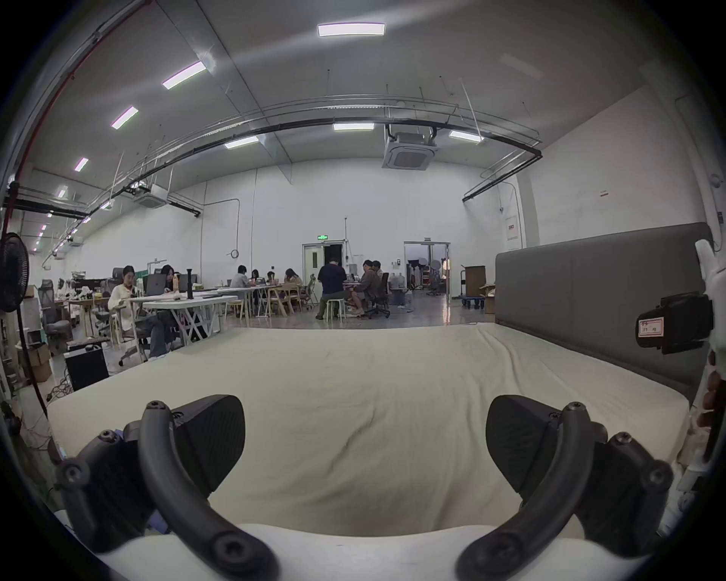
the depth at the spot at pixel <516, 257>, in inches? 45.0 inches or so.
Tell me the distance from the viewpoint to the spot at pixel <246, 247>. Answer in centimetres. The spot at pixel <246, 247> sits about 702.2 centimetres away.
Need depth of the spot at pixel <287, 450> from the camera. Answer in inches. It's about 13.6 inches away.
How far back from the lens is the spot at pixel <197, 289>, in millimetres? Somewhere near 2075 millimetres.
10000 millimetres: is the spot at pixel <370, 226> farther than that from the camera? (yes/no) No
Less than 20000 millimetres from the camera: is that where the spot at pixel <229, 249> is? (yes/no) Yes
